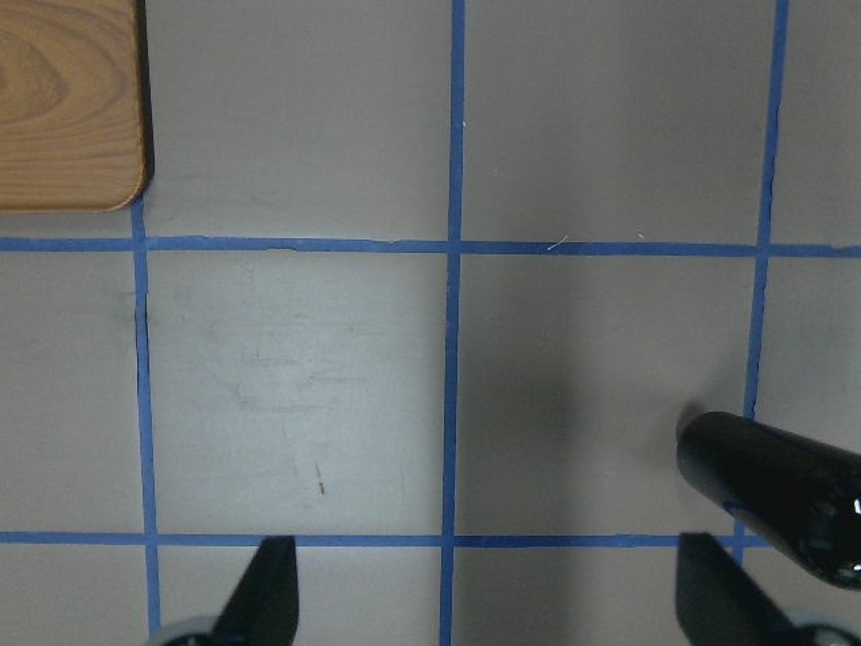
Is the held bottle at (780, 490) less than 11 centimeters from where the fingers end?
Answer: no
